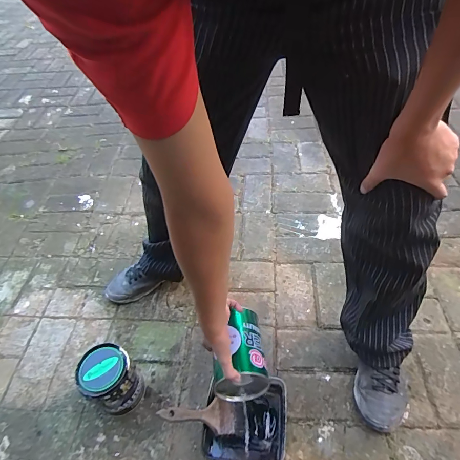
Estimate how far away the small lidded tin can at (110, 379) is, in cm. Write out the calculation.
Opposite edges: (89, 349), (128, 412)
Physical size across the view ≈ 15.8 cm
Size in the image = √((128 - 89)² + (412 - 349)²) = 74 px
Focal length ≈ 340 px
Depth = focal length · physical size / size in the image = 340 · 15.8 / 74 = 72.6 cm
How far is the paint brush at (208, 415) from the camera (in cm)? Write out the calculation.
Opposite edges: (157, 411), (234, 432)
Physical size across the view ≈ 15.6 cm
Size in the image = √((234 - 157)² + (432 - 411)²) = 80 px
Depth = focal length · physical size / size in the image = 340 · 15.6 / 80 = 66.3 cm
